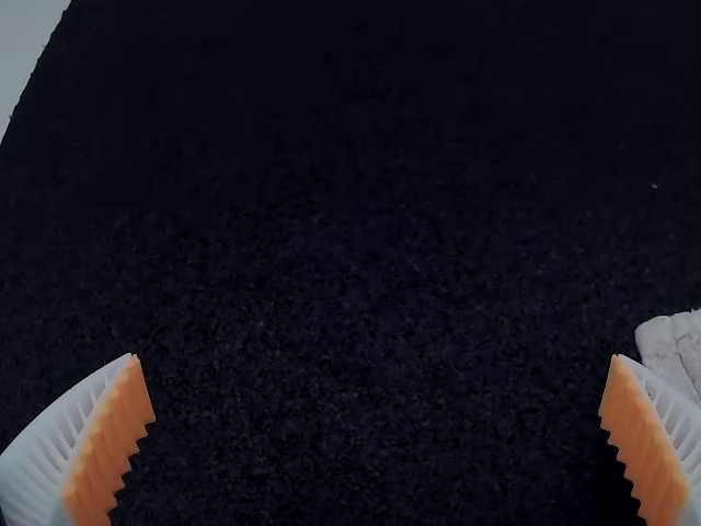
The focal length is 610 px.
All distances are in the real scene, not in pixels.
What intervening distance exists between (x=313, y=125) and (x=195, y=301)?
0.096 meters

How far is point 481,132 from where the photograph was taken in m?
0.253

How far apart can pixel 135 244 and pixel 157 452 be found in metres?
0.086

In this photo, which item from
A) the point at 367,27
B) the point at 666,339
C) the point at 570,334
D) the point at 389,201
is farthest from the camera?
the point at 367,27

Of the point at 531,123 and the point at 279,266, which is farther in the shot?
the point at 531,123

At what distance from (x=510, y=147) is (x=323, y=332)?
115 mm

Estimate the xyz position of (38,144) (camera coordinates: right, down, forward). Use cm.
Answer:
(-17.7, -6.7, 25.6)

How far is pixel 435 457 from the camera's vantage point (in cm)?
17.6

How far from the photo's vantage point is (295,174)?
0.238 m

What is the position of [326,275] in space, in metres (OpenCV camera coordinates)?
(-0.019, 0.001, 0.212)

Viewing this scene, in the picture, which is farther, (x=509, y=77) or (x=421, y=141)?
(x=509, y=77)

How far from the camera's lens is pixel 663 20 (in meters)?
0.322

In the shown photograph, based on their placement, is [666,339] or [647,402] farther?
[666,339]

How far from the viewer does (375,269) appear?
0.700 ft

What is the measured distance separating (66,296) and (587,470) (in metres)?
0.199

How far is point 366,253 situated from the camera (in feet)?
0.712

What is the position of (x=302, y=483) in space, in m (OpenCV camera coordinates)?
(-0.024, 0.063, 0.171)

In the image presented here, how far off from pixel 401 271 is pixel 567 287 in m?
0.061

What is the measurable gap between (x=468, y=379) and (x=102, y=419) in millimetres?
126

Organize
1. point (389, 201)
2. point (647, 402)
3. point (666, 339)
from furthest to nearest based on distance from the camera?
point (389, 201) → point (666, 339) → point (647, 402)

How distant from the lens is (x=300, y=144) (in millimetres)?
248

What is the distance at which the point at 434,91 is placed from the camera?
26.8cm

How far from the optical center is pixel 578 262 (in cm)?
21.5
